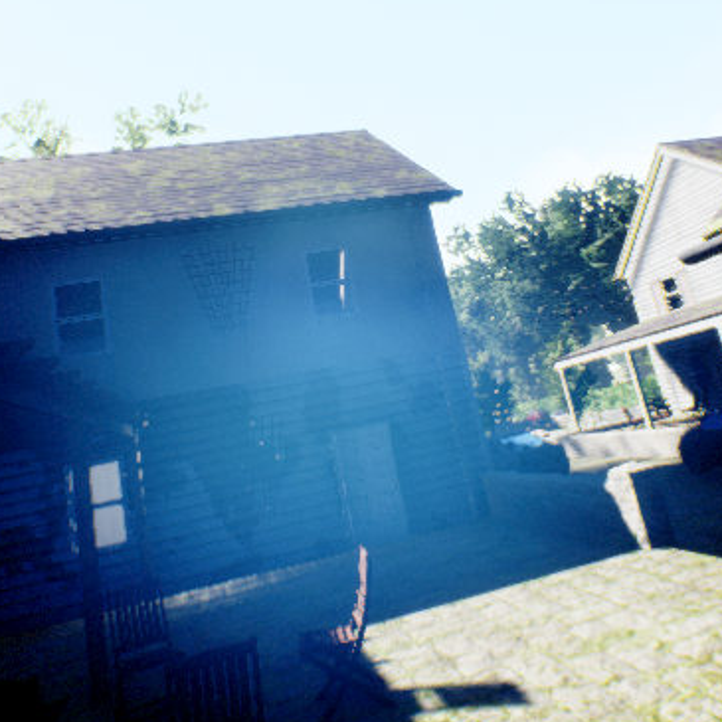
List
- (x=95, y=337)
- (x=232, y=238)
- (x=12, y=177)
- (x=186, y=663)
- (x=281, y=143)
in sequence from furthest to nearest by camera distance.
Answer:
(x=95, y=337), (x=281, y=143), (x=12, y=177), (x=232, y=238), (x=186, y=663)

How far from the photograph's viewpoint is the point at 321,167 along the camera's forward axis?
627 inches

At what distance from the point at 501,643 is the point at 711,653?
180cm

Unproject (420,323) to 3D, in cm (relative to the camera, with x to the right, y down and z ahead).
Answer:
(127, -89, 1368)

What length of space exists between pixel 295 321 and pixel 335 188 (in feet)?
11.2

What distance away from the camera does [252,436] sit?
1263 cm

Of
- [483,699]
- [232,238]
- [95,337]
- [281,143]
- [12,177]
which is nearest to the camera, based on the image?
[483,699]

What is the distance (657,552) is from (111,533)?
17.6 metres

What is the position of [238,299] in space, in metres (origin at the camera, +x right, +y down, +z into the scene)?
(-2.53, -1.33, 12.93)

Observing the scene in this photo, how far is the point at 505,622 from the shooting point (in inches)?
272

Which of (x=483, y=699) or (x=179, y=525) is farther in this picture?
(x=179, y=525)

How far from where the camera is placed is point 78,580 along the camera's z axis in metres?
11.7

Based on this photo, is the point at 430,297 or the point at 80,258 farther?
the point at 430,297

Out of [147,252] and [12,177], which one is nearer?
[147,252]

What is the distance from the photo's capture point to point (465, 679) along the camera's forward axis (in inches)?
225

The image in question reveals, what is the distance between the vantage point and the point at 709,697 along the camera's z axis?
4617mm

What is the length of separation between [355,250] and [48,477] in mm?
7359

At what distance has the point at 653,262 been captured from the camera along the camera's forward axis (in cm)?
2871

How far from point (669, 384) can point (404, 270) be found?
2079cm

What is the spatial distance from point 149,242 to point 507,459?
40.4ft

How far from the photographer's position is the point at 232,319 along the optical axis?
12824 millimetres

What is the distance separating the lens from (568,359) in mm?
27921

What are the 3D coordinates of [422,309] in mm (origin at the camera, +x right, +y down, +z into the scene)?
(1318, -1194, 13735)
